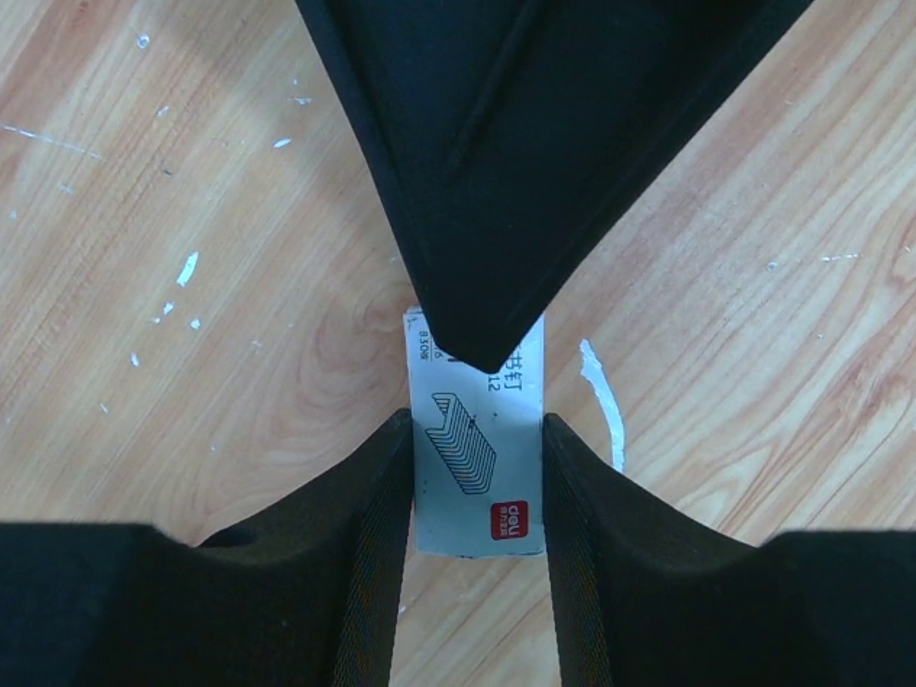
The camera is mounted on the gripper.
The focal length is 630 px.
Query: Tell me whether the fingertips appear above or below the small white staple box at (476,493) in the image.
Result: above
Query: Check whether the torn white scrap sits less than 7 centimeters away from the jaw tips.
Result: yep
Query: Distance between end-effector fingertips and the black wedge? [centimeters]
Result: 8 centimeters
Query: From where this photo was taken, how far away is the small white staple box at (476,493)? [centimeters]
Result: 14 centimeters
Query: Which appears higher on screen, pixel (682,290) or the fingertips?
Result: pixel (682,290)
